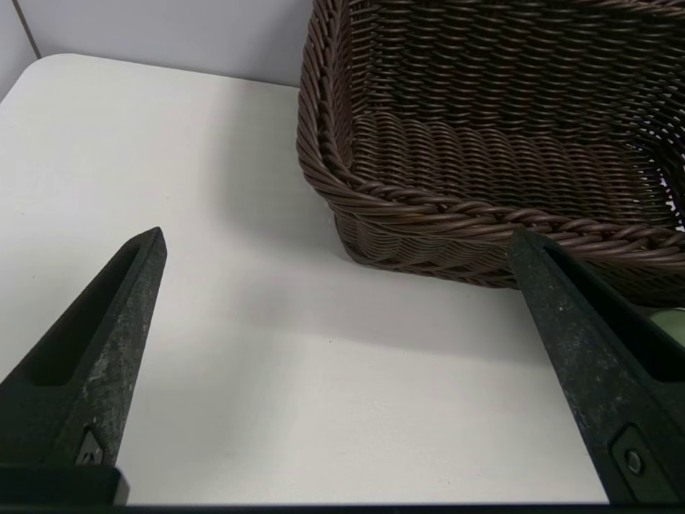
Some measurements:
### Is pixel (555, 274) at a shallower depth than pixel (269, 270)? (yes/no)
Yes.

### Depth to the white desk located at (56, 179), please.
The depth is 280 millimeters.

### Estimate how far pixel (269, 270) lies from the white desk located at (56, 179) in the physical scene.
153 millimeters

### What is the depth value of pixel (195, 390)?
That's 229 millimeters.

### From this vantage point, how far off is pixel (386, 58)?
About 318 millimeters.

